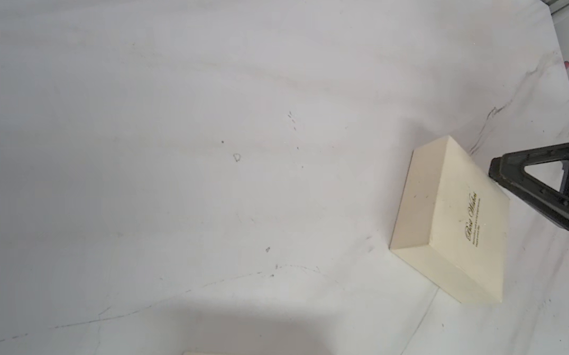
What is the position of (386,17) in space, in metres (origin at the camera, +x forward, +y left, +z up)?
(0.319, -0.093, 0.134)

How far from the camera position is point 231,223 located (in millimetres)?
196

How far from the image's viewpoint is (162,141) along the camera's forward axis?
192mm

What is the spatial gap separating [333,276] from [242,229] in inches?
2.54

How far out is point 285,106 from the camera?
0.771 ft

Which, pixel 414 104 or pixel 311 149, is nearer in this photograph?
pixel 311 149

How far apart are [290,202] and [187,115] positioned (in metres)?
0.07

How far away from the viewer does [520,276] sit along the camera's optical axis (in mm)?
326

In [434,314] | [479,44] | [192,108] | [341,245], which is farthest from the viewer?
[479,44]

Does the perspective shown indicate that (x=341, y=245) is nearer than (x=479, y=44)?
Yes

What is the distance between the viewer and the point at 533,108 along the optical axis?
440 millimetres

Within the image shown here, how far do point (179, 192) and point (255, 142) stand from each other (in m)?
0.05

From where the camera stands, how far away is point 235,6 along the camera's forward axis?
0.779ft

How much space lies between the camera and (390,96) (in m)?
0.29

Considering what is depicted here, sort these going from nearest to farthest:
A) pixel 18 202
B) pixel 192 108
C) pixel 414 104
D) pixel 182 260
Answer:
pixel 18 202 → pixel 182 260 → pixel 192 108 → pixel 414 104

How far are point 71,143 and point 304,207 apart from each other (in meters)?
0.12

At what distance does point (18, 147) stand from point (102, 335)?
3.14 inches

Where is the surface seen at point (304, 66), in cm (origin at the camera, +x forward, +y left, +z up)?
(25.3, -1.6, 7.2)

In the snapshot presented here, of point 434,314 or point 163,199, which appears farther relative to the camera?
point 434,314

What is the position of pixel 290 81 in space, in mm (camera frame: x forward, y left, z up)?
(244, -6, 60)

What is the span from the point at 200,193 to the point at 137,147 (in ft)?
0.12

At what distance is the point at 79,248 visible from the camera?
16.2 centimetres

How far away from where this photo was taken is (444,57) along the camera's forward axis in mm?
353
